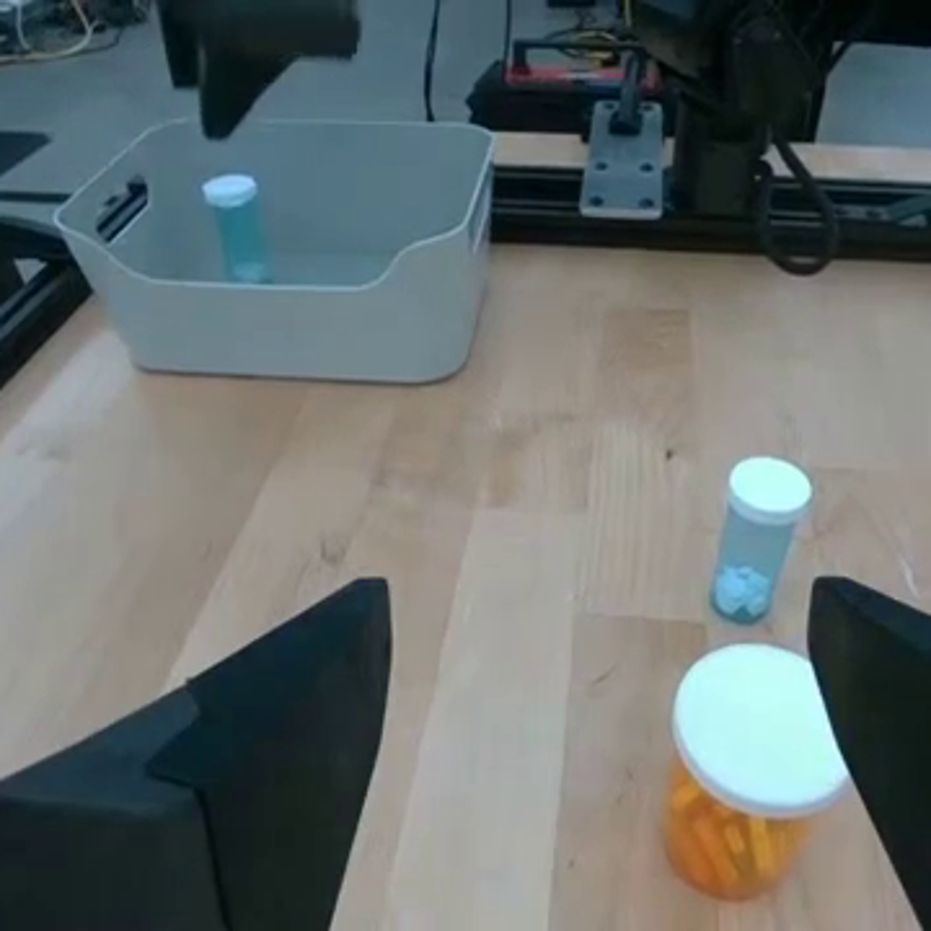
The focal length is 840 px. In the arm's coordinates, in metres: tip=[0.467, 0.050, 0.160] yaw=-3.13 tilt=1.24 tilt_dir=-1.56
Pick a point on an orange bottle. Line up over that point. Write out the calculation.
Orange bottle: pixel (748, 771)
Where the gripper would land: below the image
Gap right in the image ≈ 0.039 m
Gap up in the image ≈ 0.035 m
Image right, in the arm's axes = (cos(yaw), sin(yaw)) = (cos(-3.13), sin(-3.13)) = (-1.000, -0.012)
Image up, in the arm's axes = (-sin(yaw), cos(yaw)) = (0.012, -1.000)
Move = gap right * image right + gap up * image up = 0.039 * (-1.000, -0.012) + 0.035 * (0.012, -1.000) = (-0.039, -0.035) m
Goal = tip + move = (0.467, 0.050) + (-0.039, -0.035) = (0.428, 0.015) m
Distance to move = sqrt((-0.039)^2 + (-0.035)^2) = 0.052 m
Lined up to begin with (within 0.02 m)? 0.052 >= 0.02, so no
